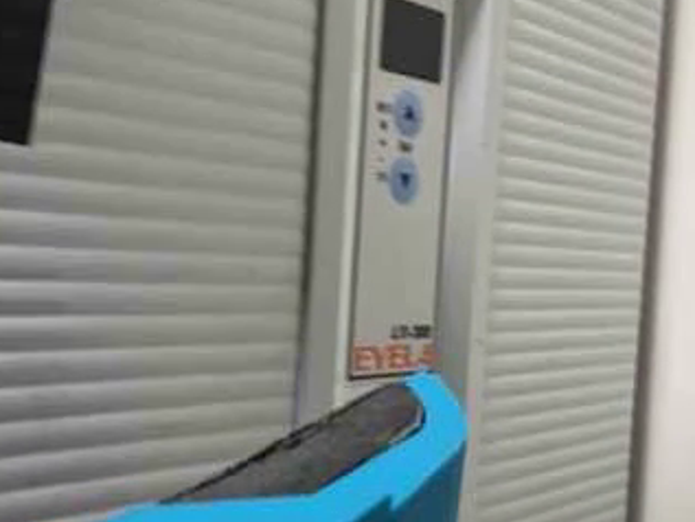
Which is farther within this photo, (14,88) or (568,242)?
(568,242)

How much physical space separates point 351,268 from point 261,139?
48 mm

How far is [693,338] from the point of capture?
0.384 meters

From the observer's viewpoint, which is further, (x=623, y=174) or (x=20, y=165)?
(x=623, y=174)

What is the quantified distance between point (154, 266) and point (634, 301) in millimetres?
220

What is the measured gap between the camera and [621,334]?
372mm

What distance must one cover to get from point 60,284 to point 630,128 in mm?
236

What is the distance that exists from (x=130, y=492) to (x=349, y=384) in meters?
0.074

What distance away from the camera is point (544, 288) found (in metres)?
0.332

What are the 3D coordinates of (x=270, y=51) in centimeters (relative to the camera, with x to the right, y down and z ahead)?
(-1.9, -5.1, 23.9)

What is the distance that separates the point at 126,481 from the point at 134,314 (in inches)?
1.47

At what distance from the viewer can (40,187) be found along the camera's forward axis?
0.199 m

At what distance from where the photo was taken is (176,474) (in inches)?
8.92

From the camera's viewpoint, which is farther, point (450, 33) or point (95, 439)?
point (450, 33)

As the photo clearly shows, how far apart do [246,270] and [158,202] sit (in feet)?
0.098

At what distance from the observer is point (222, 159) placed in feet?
0.758

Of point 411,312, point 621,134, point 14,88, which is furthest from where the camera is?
point 621,134

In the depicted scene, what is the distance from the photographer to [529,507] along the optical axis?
0.333 m

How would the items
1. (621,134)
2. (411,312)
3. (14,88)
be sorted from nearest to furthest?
1. (14,88)
2. (411,312)
3. (621,134)

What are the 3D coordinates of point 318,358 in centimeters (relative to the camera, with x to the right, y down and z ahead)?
(-0.7, 2.5, 25.4)

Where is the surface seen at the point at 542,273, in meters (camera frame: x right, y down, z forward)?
(0.064, 0.004, 0.330)

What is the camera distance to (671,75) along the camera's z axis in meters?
0.390

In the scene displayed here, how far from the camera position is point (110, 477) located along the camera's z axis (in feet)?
0.704
